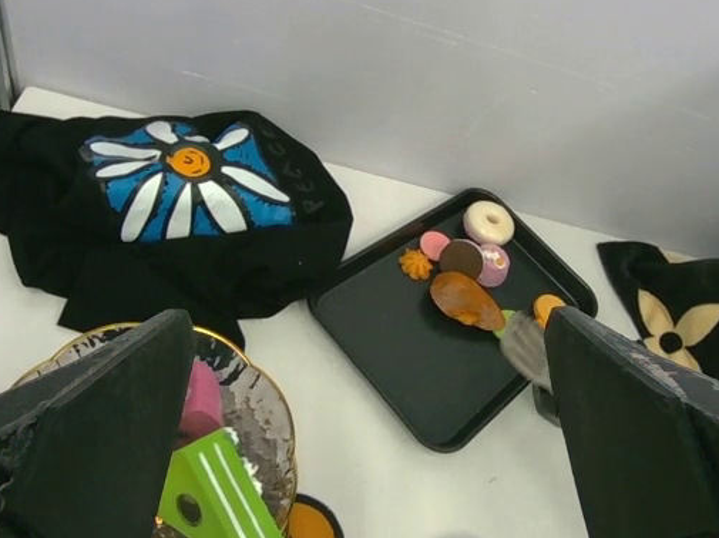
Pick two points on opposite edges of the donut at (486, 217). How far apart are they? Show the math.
Actual size ≈ 6.9 cm
Edges: (463, 219), (514, 226)
Size in the image = √((514 - 463)² + (226 - 219)²) = 51 px
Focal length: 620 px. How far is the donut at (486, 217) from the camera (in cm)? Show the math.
Distance = focal length × actual size / size in the image = 620 × 6.9 / 51 = 83.9 cm
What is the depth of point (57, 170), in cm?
61.7
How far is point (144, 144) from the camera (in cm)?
64.5
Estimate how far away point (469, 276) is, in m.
0.750
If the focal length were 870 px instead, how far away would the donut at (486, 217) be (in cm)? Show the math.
Distance = focal length × actual size / size in the image = 870 × 6.9 / 51 = 117.7 cm
